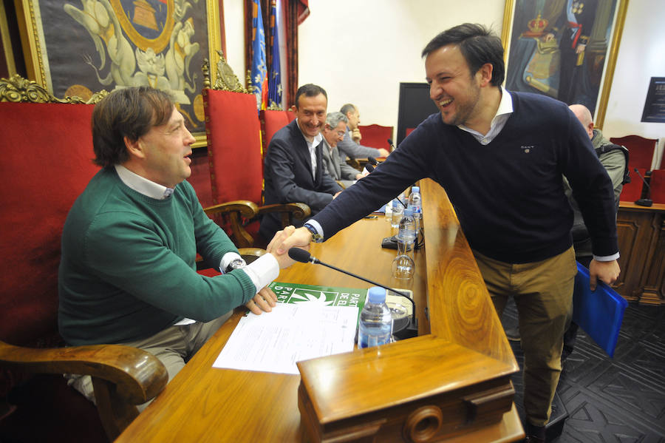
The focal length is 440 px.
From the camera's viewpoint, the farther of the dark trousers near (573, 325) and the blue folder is the dark trousers.
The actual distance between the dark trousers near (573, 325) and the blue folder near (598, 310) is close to 0.7 metres.
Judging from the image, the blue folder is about 0.3 metres long.
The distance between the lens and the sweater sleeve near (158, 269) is 1.0 metres.
